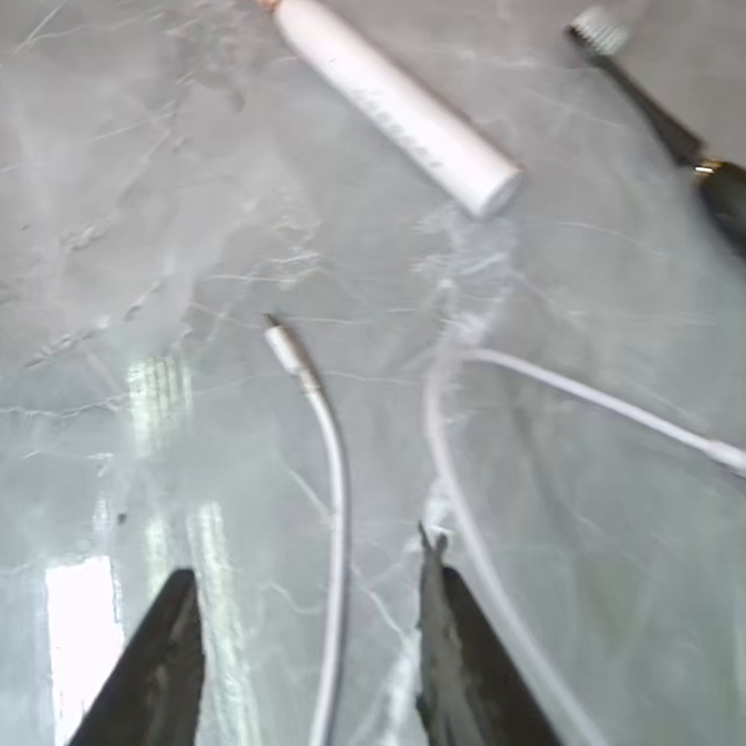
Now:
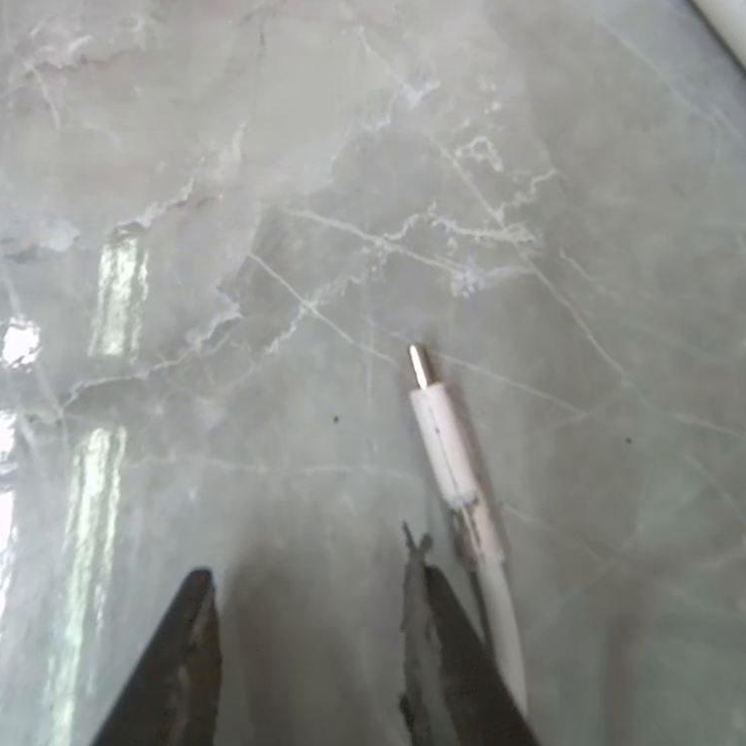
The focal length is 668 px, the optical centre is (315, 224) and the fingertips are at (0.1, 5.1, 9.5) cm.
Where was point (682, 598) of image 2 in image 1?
[399, 383]
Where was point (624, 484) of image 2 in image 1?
[370, 345]
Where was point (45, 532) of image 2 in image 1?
[131, 442]
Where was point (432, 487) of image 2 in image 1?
[283, 370]
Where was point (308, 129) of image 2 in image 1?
[204, 237]
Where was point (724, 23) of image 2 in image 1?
[379, 128]
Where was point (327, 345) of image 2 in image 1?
[232, 329]
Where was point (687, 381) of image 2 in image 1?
[391, 294]
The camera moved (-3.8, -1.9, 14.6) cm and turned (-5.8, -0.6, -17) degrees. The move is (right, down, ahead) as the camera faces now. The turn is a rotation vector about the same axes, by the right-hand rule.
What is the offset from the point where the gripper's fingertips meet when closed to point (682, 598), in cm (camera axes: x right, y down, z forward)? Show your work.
In image 1: (399, 383)
Lens distortion: small
Corrected for the turn = (399, 383) rotated by (5.8, 0.6, 17) degrees = (365, 332)
Shift in x = 365 - 682 = -317 px
Pixels from centre = 365 - 315 = 50 px
Depth = (focal length * move right - pixels from centre * move ahead) / shift = (668 * (-3.8) - 50 * 14.6) / (-317) = (-2538.4 - 730) / (-317) = -3268.4 / (-317) = 10.3 cm
Right of the camera: about 5.7 cm
Down from the camera: about 5.4 cm
From the fingertips = (right, down, depth) - fingertips = (5.7, 5.4, 10.3) - (0.1, 5.1, 9.5) = (5.6, 0.3, 0.8) cm
Between the fingers? no
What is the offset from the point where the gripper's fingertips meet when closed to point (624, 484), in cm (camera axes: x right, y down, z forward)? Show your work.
In image 1: (370, 345)
Lens distortion: small
Corrected for the turn = (370, 345) rotated by (5.8, 0.6, 17) degrees = (349, 289)
Shift in x = 349 - 624 = -275 px
Pixels from centre = 349 - 315 = 34 px
Depth = (focal length * move right - pixels from centre * move ahead) / shift = (668 * (-3.8) - 34 * 14.6) / (-275) = (-2538.4 - 496.4) / (-275) = -3034.8 / (-275) = 11.0 cm
Right of the camera: about 5.2 cm
Down from the camera: about 4.0 cm
From the fingertips = (right, down, depth) - fingertips = (5.2, 4.0, 11.0) - (0.1, 5.1, 9.5) = (5.1, -1.1, 1.5) cm
Between the fingers? no
